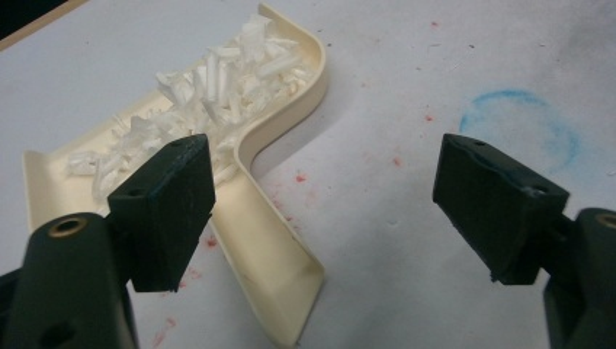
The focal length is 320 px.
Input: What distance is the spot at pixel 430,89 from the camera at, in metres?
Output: 0.162 m.
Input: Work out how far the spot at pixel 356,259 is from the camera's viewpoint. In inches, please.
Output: Estimated at 5.0 in.
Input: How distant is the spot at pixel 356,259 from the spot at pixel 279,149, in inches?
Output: Best guess: 2.8 in.
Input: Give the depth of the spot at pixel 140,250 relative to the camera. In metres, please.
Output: Estimated at 0.075 m.
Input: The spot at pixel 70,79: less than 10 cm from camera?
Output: nope
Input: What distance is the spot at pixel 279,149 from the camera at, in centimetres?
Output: I'd say 16.6 cm.
